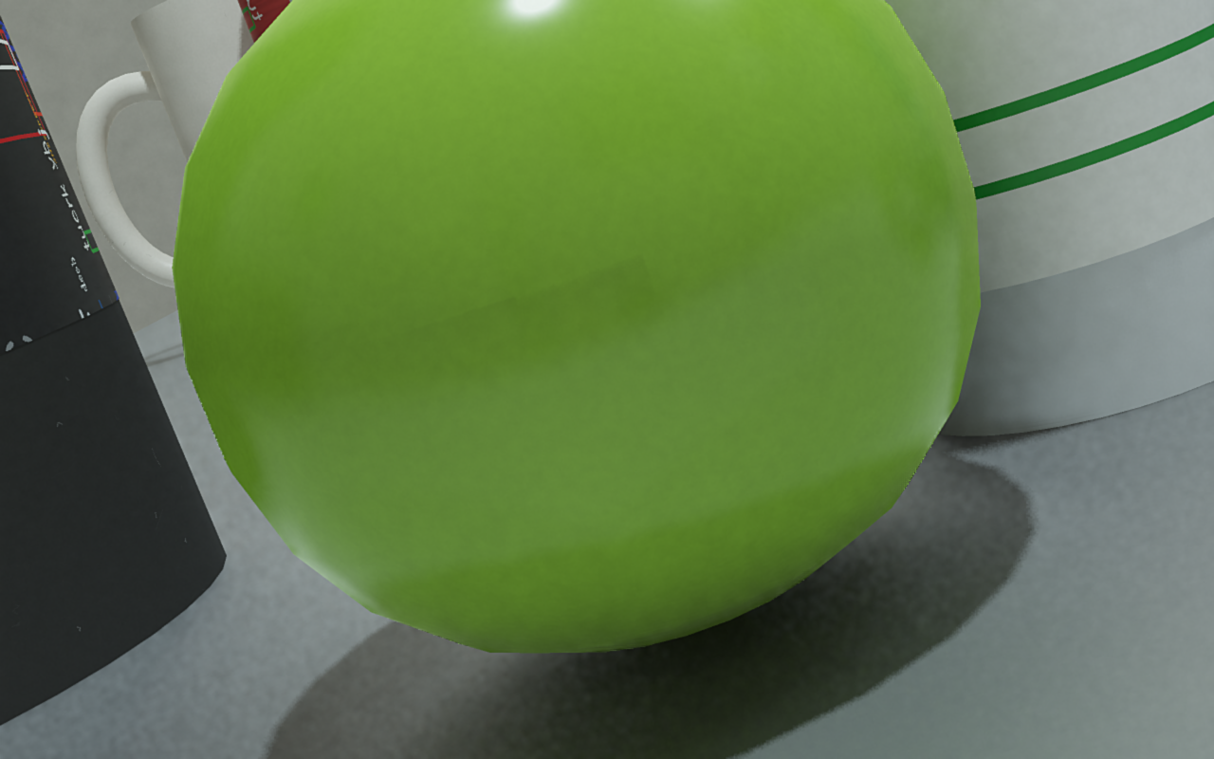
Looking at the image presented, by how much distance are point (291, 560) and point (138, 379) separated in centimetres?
3.2

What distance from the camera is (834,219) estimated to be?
0.11 metres

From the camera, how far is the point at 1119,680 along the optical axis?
0.347 feet

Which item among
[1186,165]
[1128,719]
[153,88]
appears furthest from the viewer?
[153,88]

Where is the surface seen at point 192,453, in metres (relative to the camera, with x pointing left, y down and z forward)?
(0.087, 0.016, 0.340)

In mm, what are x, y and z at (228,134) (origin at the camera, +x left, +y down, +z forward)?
(29, -19, 123)

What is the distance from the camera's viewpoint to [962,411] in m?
0.17

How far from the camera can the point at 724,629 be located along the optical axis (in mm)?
139

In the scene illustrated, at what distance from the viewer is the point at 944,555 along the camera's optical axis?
138 millimetres

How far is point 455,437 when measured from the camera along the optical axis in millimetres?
112

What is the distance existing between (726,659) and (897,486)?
0.02 metres

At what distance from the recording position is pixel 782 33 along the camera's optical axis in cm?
11.6

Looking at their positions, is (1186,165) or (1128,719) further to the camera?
(1186,165)

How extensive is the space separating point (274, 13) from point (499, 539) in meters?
0.36

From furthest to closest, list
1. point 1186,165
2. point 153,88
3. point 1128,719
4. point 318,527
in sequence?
point 153,88 → point 1186,165 → point 318,527 → point 1128,719

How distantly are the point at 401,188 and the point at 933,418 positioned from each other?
0.05 m

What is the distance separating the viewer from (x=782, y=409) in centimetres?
11.4

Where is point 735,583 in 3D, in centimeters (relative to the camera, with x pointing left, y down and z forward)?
(-1.0, 1.6, 12.4)

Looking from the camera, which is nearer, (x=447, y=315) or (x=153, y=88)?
(x=447, y=315)

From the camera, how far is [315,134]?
11.5cm

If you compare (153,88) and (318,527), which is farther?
(153,88)

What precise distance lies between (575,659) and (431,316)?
4.6cm

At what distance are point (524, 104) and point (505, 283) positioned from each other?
12 mm
